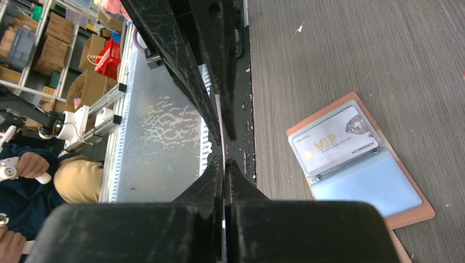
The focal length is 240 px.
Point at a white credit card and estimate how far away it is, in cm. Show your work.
Position in the image: (339, 139)
Endpoints: (301, 159), (367, 124)
Apparent span = sqrt((367 - 301)**2 + (159 - 124)**2) = 75 px
Actual span ~ 8.6 cm
Depth = focal length * actual span / apparent span = 240 * 8.6 / 75 = 27.5 cm
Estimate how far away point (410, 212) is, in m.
0.225
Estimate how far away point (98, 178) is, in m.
0.747
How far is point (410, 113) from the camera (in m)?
0.254
